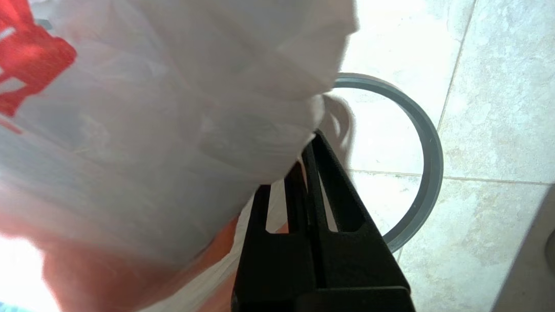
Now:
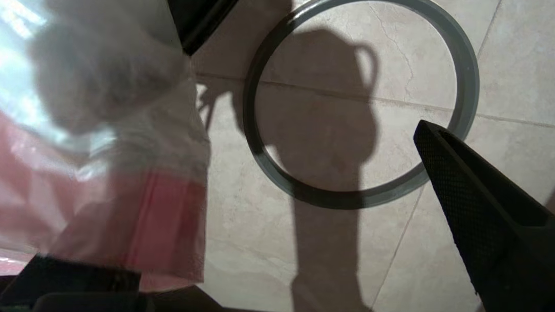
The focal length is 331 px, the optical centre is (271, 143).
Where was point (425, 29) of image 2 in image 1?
[387, 107]
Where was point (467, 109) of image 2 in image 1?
[434, 173]
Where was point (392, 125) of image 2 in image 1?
[366, 192]
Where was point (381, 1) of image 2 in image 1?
[344, 85]
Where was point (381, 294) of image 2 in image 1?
out of view
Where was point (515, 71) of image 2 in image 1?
[474, 137]
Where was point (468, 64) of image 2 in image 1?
[430, 134]
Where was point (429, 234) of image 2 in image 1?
[413, 290]
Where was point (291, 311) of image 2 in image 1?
out of view
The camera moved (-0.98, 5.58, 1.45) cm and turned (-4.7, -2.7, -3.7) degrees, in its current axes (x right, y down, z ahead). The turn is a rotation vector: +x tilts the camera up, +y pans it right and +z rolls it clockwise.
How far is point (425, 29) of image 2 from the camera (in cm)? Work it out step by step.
Match in image 1: (387, 107)
Lens distortion: small
Corrected for the turn = (387, 107) rotated by (4.7, 2.7, 3.7) degrees = (409, 87)
Disparity in y = 87 - 29 = 58 px
Pixels from centre = 87 - 143 = -56 px
Depth = (focal length · move down - pixels from centre · move ahead) / disparity = (331 · 5.58 - (-56) · 1.45) / 58 = (1846.98 - (-81.2)) / 58 = 1928.18 / 58 = 33.2 cm
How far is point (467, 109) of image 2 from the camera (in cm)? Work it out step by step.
Match in image 1: (434, 173)
Lens distortion: small
Corrected for the turn = (434, 173) rotated by (4.7, 2.7, 3.7) degrees = (451, 157)
Disparity in y = 157 - 109 = 48 px
Pixels from centre = 157 - 143 = 14 px
Depth = (focal length · move down - pixels from centre · move ahead) / disparity = (331 · 5.58 - 14 · 1.45) / 48 = (1846.98 - 20.3) / 48 = 1826.68 / 48 = 38.1 cm
